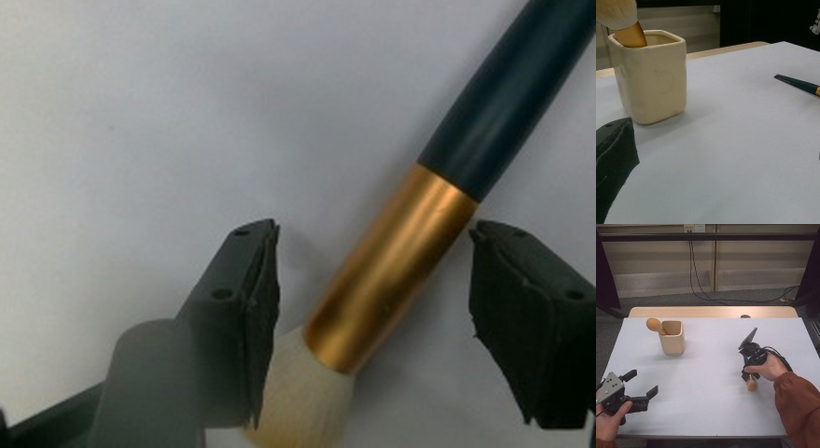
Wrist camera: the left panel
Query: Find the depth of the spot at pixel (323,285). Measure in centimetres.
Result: Looks like 11.9 cm.
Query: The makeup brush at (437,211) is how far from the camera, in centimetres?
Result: Depth: 9.5 cm.
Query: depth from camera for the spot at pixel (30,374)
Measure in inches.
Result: I'd estimate 5.5 in.
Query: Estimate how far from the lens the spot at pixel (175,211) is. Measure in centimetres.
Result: About 12.1 cm from the camera.
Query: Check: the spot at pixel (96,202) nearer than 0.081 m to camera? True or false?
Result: False.
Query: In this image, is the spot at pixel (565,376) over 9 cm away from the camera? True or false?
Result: False.
